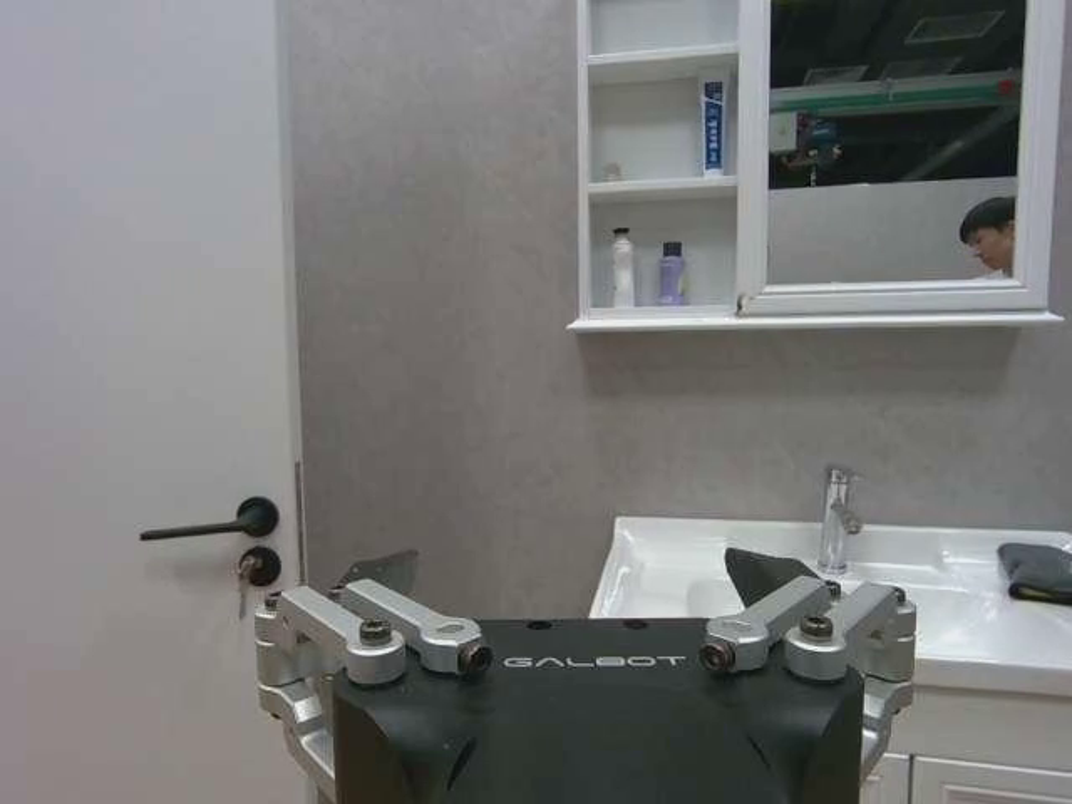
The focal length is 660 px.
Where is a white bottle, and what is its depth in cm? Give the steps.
Position in the image: (623, 250)
Endpoints: (623, 228), (623, 307)
Span in pixels = 307 - 228 = 79 px
True span: about 14.5 cm
Depth = focal length * true span / span in pixels = 660 * 14.5 / 79 = 121.1 cm
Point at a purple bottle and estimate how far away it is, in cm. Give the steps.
Position in the image: (672, 267)
Endpoints: (672, 242), (672, 305)
Span in pixels = 305 - 242 = 63 px
True span: about 11.8 cm
Depth = focal length * true span / span in pixels = 660 * 11.8 / 63 = 123.6 cm
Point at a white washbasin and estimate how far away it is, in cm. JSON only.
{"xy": [980, 640], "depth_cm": 97.9}
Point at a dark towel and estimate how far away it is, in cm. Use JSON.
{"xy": [1035, 568], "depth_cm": 105.6}
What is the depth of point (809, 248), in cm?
113.6
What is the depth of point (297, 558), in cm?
82.9
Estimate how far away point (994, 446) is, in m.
1.178
